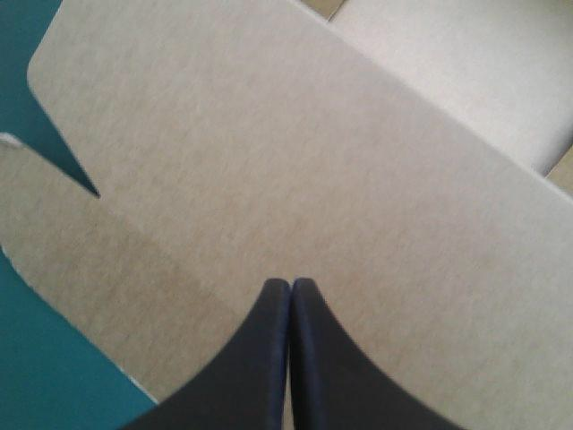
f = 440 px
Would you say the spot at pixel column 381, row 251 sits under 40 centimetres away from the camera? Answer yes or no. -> yes
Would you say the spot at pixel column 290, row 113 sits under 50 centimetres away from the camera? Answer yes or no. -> yes
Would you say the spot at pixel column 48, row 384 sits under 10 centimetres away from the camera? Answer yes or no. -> no
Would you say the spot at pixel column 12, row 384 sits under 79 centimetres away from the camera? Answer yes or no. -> yes
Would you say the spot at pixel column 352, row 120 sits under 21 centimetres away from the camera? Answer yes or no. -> no
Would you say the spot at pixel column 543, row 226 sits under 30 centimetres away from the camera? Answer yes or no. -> yes
